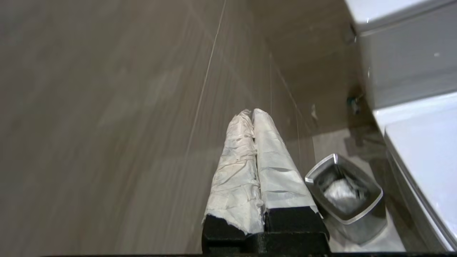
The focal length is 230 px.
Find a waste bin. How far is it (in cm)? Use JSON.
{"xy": [346, 192], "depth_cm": 87.1}
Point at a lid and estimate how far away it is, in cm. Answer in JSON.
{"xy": [373, 13], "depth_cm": 48.2}
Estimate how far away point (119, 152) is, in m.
0.236
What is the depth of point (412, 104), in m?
0.648
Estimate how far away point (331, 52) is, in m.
0.839
